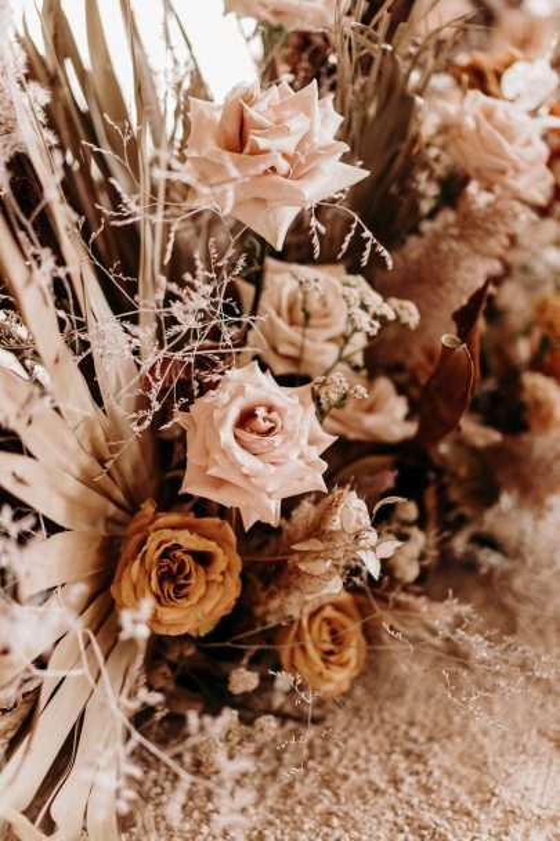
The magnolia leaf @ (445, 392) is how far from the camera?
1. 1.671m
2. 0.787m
2.
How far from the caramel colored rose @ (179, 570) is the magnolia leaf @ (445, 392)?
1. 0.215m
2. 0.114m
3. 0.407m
1.
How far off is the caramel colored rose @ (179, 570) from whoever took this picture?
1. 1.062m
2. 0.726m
2.
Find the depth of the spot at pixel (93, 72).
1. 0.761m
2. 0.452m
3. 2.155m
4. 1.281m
1.
